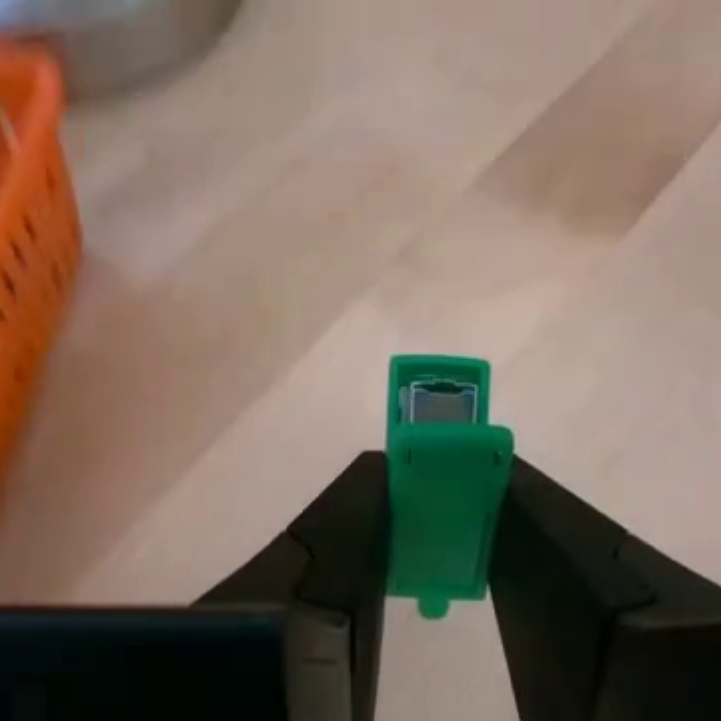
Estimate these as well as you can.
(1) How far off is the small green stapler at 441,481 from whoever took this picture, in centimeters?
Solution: Around 9.1 centimeters.
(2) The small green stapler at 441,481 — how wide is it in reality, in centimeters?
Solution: Around 1.6 centimeters.
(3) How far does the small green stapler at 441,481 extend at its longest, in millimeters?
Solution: Around 40 millimeters.
